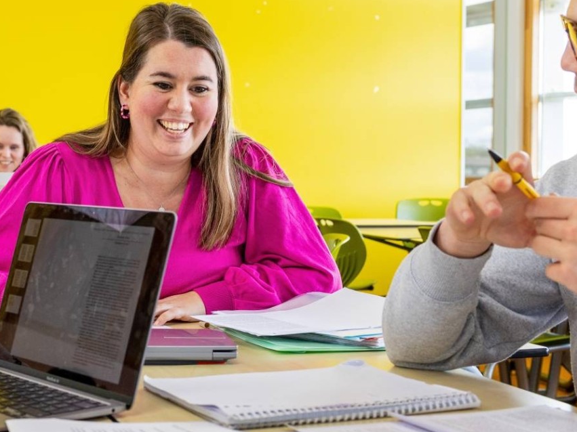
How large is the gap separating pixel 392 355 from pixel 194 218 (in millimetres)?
746

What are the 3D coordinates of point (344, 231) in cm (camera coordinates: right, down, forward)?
(27, 8, 480)

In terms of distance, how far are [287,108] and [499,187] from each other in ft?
18.9

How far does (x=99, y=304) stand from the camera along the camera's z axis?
117 centimetres

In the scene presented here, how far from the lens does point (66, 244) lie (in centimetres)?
126

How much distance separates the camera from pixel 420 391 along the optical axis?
1263 mm

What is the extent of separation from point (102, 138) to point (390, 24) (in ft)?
17.6

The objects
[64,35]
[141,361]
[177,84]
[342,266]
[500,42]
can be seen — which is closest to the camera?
[141,361]

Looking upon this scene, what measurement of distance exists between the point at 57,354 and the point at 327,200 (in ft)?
19.4

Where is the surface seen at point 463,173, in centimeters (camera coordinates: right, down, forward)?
(137, -34, 765)

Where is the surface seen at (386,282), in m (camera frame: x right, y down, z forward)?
(0.72, 0.50, 7.19)

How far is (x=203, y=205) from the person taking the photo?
6.88 ft

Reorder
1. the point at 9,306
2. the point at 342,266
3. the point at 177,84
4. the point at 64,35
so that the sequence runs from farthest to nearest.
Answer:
the point at 64,35, the point at 342,266, the point at 177,84, the point at 9,306

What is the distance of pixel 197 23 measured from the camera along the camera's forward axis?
2.13m

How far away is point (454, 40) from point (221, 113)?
561 cm

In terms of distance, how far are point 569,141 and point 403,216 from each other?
4.21 feet

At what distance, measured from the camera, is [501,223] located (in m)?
1.29

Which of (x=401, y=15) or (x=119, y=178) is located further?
(x=401, y=15)

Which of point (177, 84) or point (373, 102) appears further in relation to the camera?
point (373, 102)

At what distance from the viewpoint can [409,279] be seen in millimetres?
1447

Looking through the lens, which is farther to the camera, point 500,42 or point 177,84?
point 500,42

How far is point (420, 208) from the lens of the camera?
263 inches

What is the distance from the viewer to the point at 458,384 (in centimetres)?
138
